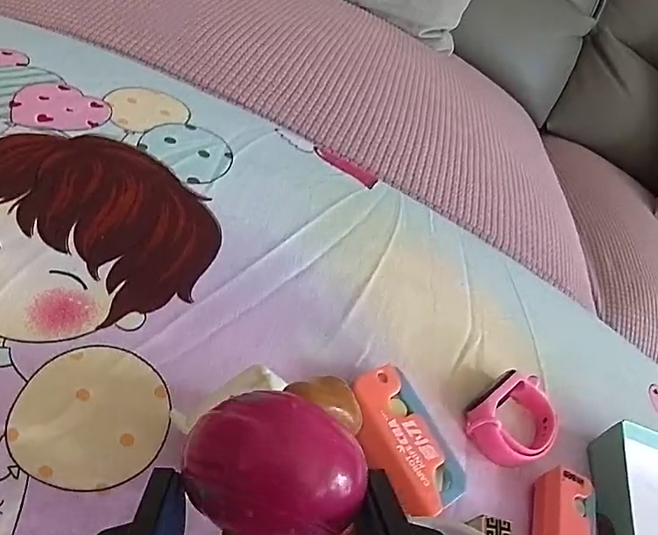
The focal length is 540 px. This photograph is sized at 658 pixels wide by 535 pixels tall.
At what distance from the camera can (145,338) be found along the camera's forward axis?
0.712 ft

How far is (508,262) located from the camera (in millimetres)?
412

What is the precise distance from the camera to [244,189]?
312 millimetres

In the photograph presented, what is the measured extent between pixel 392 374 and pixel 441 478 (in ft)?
0.170

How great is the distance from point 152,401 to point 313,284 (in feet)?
0.368

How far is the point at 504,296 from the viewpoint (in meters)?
0.366

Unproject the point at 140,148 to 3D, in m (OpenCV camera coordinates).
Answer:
(-0.108, -0.072, 0.297)

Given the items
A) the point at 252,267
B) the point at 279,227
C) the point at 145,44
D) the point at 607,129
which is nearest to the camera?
the point at 252,267

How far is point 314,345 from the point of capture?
0.257 meters

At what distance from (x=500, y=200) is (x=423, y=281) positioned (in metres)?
0.204

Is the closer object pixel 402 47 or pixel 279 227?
pixel 279 227

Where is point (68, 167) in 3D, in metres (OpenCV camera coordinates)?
(-0.136, -0.057, 0.260)

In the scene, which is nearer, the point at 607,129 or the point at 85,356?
the point at 85,356

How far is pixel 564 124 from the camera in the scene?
915 mm

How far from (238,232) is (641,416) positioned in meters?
0.326

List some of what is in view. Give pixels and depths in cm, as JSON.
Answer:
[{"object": "pink helmet", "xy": [273, 476], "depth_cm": 9.4}]

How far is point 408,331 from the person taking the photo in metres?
0.295

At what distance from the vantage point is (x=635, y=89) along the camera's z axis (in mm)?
852
